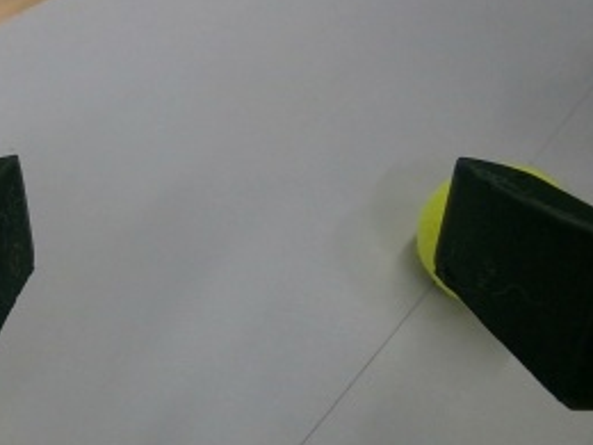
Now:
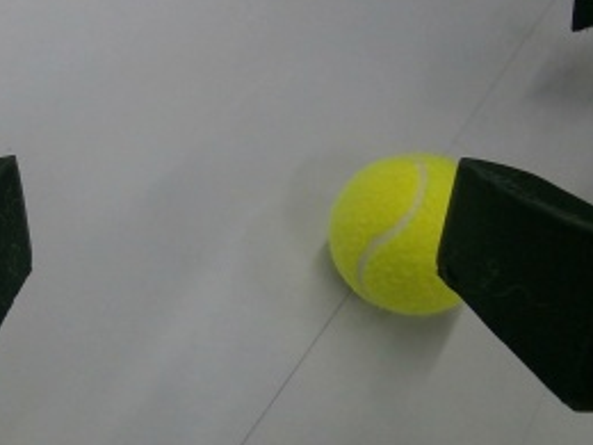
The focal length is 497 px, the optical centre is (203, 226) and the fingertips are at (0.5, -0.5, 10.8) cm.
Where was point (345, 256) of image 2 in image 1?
[427, 252]
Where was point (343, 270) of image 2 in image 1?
[427, 264]
